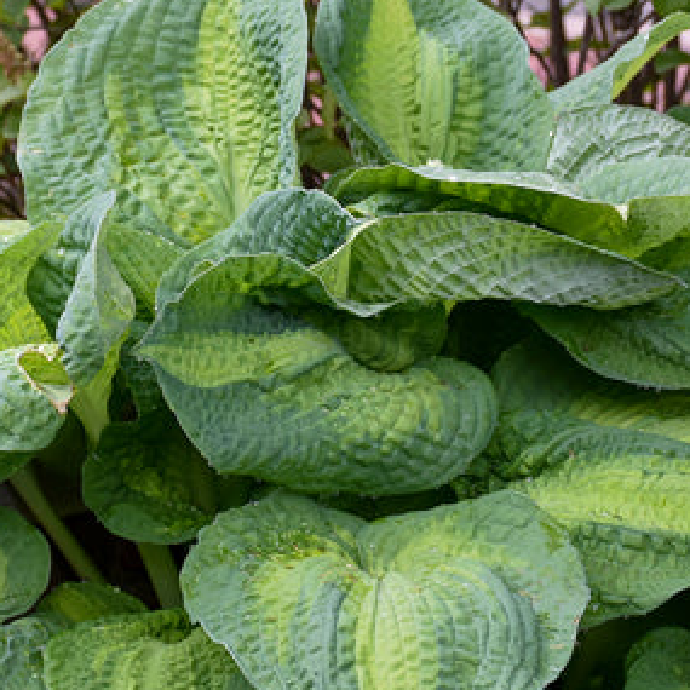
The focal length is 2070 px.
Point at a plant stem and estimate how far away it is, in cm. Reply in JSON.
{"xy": [54, 526], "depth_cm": 166.0}
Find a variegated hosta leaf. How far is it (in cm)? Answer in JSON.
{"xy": [391, 621], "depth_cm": 138.9}
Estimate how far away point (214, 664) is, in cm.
149.5
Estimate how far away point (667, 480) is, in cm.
150.4
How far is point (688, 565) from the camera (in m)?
1.466
